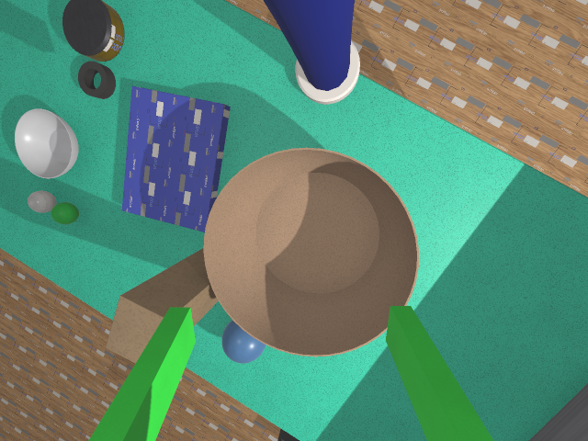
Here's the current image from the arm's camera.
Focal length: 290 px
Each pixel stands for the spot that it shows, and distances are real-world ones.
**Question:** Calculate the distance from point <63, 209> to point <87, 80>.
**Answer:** ~8.8in

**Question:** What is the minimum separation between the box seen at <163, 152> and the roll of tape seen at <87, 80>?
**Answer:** ~1.9in

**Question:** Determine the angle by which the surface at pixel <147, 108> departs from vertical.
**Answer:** ~90 deg

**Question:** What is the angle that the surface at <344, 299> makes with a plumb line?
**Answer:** ~21 deg

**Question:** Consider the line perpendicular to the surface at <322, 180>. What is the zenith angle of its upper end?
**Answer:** ~0 deg

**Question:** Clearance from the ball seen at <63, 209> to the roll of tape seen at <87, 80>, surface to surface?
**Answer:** ~7.6in

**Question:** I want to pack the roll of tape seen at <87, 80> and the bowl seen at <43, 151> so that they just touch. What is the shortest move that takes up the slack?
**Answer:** ~2.2in

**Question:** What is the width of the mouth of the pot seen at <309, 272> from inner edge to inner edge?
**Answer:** ~10.0in

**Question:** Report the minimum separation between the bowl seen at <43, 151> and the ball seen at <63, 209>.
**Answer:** ~1.8in

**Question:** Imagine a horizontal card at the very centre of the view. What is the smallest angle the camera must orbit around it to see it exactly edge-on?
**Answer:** ~75 deg

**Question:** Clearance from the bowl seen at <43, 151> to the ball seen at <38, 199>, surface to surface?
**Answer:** ~1.4in

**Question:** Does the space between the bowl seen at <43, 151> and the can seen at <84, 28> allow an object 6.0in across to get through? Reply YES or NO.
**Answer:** NO

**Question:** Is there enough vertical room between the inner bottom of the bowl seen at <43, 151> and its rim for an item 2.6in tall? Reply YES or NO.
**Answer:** NO

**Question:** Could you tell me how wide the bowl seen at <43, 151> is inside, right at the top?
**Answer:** ~4.3in

